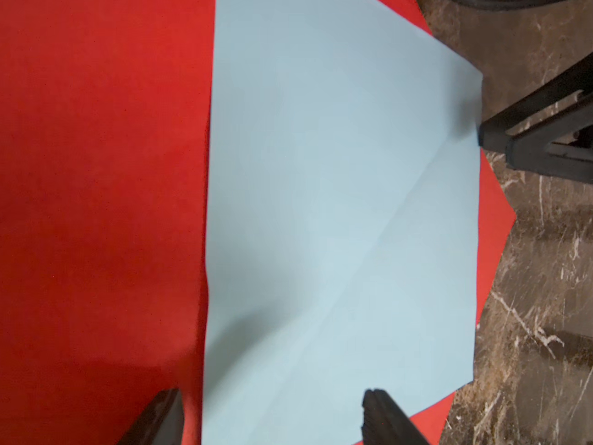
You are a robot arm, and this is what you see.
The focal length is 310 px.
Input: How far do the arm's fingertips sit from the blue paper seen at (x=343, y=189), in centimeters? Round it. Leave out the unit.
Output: 8
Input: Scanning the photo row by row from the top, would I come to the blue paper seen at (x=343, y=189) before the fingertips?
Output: yes
